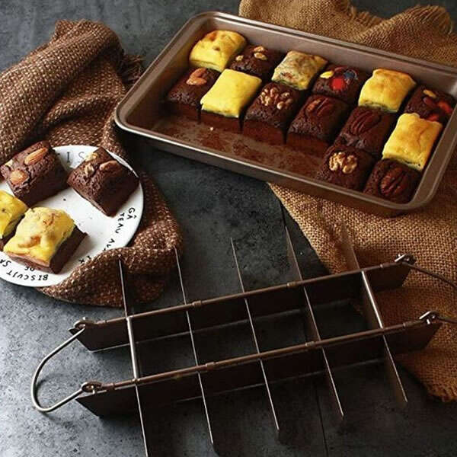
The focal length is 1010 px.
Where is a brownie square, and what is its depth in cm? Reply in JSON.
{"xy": [103, 181], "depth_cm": 95.5}
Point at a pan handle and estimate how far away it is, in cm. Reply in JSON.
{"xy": [71, 397], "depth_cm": 83.1}
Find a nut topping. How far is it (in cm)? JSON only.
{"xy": [364, 123], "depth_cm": 99.1}
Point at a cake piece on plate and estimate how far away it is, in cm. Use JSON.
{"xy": [44, 240], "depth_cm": 91.2}
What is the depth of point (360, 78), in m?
1.04
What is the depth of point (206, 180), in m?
1.01
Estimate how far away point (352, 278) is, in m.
0.87
